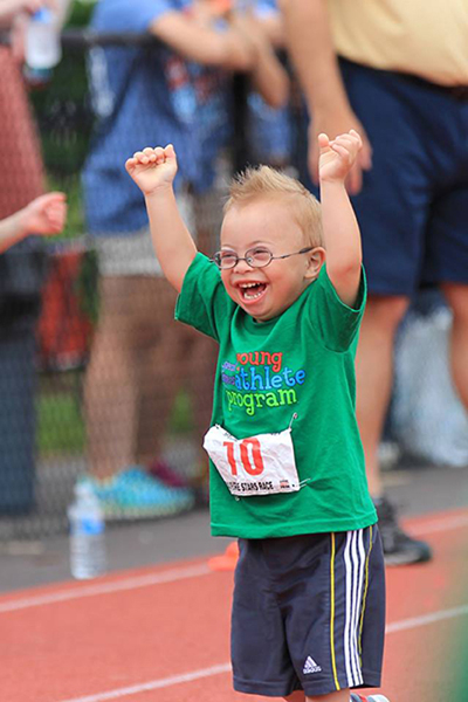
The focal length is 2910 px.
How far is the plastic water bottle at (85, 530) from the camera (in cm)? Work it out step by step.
Endpoints: (84, 480), (89, 578)
Actual size ~ 36.6 cm
Size in the image = sqrt((89 - 84)**2 + (578 - 480)**2) = 98 px
Depth = focal length * actual size / size in the image = 2910 * 36.6 / 98 = 1086.8 cm
